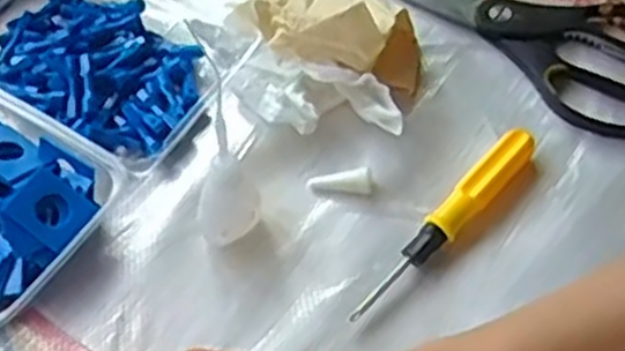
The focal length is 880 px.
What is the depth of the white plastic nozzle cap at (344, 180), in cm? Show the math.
Edges: (308, 188), (372, 175)
Actual size across the line of sight ~ 3.6 cm
Apparent size = sqrt((372 - 308)**2 + (188 - 175)**2) = 65 px
Distance from the camera = focal length * actual size / apparent size = 880 * 3.6 / 65 = 48.7 cm
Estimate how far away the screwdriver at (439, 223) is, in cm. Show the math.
Edges: (529, 133), (352, 322)
Actual size across the line of sight ~ 13.4 cm
Apparent size = sqrt((529 - 352)**2 + (322 - 133)**2) = 259 px
Distance from the camera = focal length * actual size / apparent size = 880 * 13.4 / 259 = 45.5 cm
